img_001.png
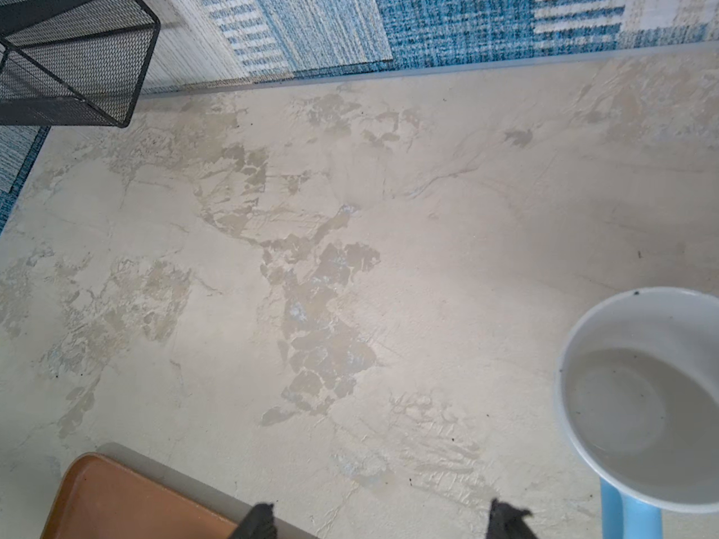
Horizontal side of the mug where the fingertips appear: left
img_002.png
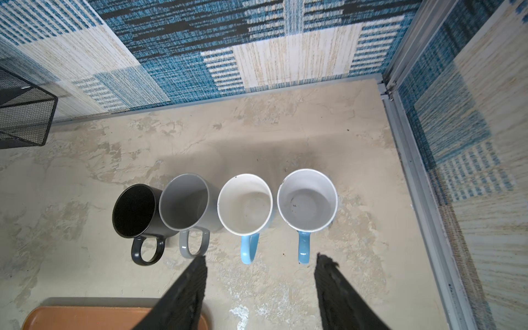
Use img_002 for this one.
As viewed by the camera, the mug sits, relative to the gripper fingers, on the left.
